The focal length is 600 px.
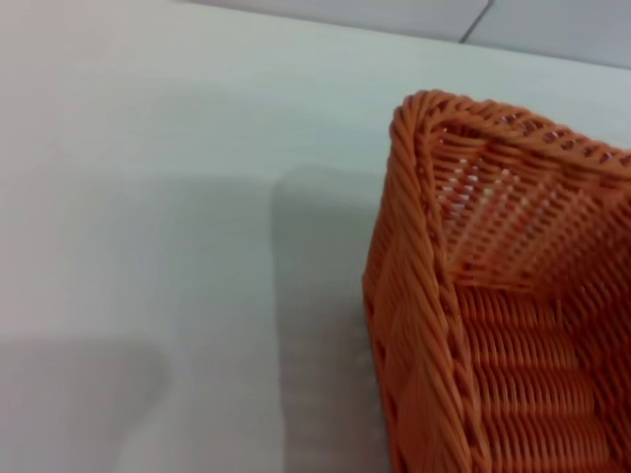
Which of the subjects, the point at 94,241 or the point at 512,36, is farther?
the point at 512,36

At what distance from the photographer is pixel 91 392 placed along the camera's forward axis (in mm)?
240

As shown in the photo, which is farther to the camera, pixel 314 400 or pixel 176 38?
pixel 176 38

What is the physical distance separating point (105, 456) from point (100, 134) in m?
0.157

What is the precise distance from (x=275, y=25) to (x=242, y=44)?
1.30 inches

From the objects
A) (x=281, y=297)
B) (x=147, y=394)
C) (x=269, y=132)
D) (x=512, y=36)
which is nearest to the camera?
(x=147, y=394)

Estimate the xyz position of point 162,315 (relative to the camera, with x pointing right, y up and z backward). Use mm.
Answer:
(-65, -34, -267)

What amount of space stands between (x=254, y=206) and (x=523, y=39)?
29.3 centimetres

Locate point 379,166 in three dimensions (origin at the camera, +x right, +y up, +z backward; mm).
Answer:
(43, 45, -366)

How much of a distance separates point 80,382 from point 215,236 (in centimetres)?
9.3

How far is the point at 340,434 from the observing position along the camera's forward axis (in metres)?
0.269

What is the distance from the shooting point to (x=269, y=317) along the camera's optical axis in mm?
286

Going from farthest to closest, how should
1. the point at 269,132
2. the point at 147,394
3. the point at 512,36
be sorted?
the point at 512,36, the point at 269,132, the point at 147,394

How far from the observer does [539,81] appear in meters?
0.489

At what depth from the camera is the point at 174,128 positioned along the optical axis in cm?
32.4

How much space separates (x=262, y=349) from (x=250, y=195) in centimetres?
8.6

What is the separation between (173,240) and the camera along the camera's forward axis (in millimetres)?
289

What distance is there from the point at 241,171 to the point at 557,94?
300 millimetres

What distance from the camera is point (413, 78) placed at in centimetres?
42.6

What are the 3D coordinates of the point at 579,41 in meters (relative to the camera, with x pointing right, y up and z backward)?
(0.223, 0.163, -0.500)

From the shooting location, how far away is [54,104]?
304 mm

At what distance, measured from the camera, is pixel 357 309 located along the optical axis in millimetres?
307

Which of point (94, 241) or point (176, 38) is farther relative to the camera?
point (176, 38)
